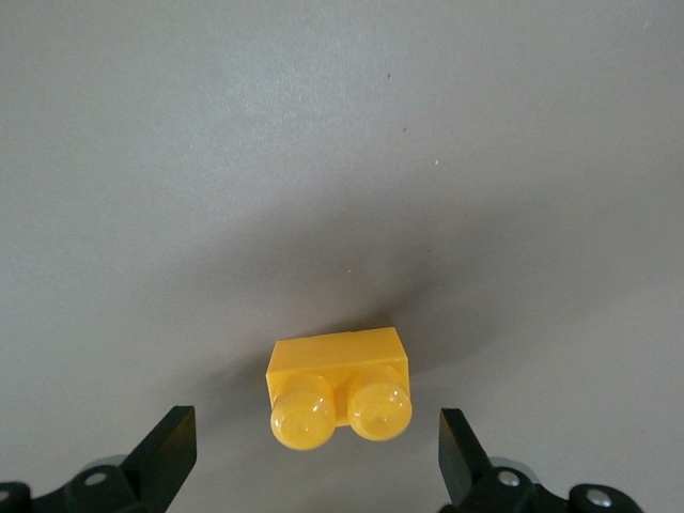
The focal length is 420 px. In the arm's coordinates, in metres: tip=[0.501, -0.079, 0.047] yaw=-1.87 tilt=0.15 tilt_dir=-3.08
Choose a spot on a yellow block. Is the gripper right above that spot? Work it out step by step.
Yellow block: at (338, 388)
Where the gripper would land: (319, 415)
Gap right in the image ≈ 0.008 m
Gap up in the image ≈ 0.004 m
Image right, in the arm's axes = (cos(yaw), sin(yaw)) = (cos(-1.87), sin(-1.87)) = (-0.295, -0.956)
Image up, in the arm's axes = (-sin(yaw), cos(yaw)) = (0.956, -0.295)
Move = gap right × image right + gap up × image up = 0.008 × (-0.295, -0.956) + 0.004 × (0.956, -0.295) = (0.001, -0.009) m
Goal = tip + move = (0.501, -0.079) + (0.001, -0.009) = (0.502, -0.088) m
Distance to move = √(0.001² + (-0.009)²) = 0.009 m
Lined up (within 0.02 m)? 0.009 < 0.02, so yes
